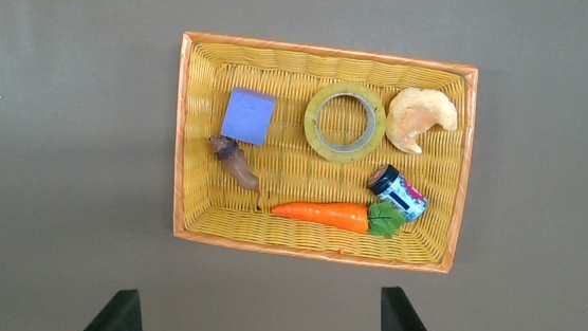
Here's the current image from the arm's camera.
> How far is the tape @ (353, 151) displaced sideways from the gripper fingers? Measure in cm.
Right 9.9 centimeters
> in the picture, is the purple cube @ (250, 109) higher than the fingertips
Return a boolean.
True
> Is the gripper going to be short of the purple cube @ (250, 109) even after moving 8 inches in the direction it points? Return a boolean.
True
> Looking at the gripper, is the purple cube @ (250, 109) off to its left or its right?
Left
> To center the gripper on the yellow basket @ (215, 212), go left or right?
Left
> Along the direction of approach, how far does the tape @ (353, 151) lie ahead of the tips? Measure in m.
0.376 meters
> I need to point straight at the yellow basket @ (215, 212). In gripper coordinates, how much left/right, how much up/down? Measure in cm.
Left 9.2 centimeters, then down 8.6 centimeters
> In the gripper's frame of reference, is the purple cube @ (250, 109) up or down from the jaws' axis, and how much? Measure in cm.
Up 6.3 centimeters
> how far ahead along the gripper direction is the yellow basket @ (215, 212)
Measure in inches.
16.7 inches
